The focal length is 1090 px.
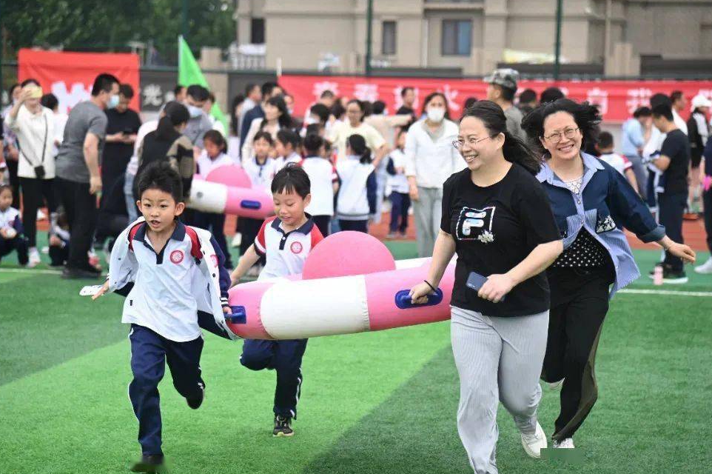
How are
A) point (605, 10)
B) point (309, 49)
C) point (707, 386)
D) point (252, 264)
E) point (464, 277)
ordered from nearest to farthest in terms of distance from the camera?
point (464, 277) → point (252, 264) → point (707, 386) → point (605, 10) → point (309, 49)

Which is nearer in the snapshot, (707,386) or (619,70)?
(707,386)

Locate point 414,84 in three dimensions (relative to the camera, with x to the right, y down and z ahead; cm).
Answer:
(100, -258, 1838)

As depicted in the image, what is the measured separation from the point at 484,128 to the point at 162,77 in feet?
51.1

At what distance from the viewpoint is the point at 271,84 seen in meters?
14.6

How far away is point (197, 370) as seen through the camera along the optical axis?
5644 mm

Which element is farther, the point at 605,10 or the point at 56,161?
the point at 605,10

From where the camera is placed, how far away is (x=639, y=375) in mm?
7738

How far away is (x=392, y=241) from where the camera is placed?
49.2 feet

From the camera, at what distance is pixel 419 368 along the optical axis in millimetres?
7922

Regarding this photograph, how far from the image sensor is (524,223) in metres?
4.76

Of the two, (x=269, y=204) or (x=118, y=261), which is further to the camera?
(x=269, y=204)

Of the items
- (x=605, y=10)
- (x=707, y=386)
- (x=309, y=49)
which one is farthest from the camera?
(x=309, y=49)

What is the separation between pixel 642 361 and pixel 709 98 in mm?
10625

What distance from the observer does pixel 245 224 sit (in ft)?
37.9

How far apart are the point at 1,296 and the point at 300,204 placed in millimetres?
5451

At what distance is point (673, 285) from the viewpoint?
37.7ft

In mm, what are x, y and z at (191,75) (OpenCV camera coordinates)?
(-2606, -2547, 17194)

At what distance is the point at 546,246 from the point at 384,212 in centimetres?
1341

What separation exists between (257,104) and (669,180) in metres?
5.92

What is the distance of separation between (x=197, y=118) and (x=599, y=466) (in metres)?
7.95

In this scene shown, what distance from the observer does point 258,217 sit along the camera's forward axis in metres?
11.1

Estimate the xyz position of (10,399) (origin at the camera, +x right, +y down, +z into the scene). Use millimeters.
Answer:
(-2183, 1027, 6881)
